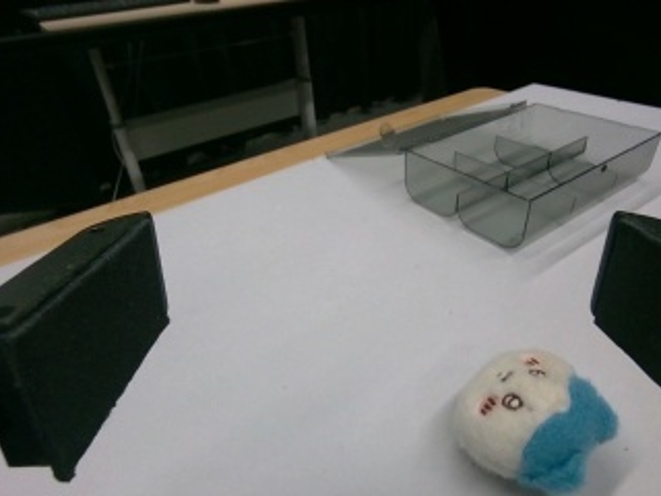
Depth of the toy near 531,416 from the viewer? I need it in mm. 175 millimeters
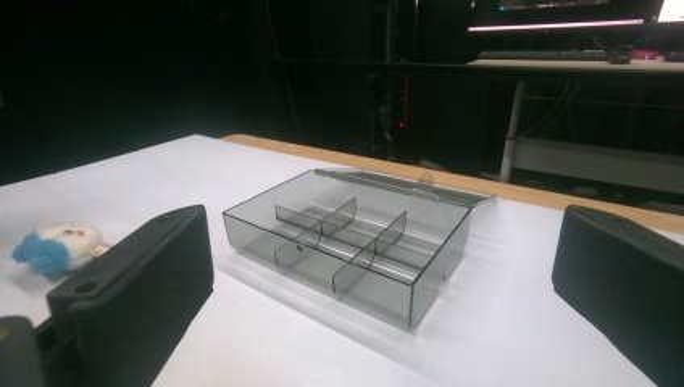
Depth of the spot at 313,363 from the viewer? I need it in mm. 215 millimeters
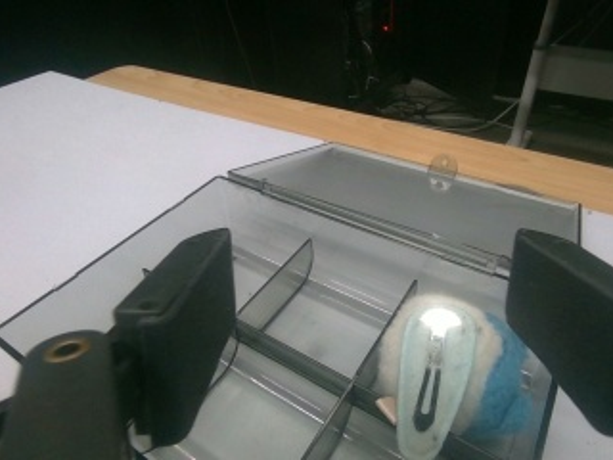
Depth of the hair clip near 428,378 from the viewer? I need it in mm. 139 millimeters
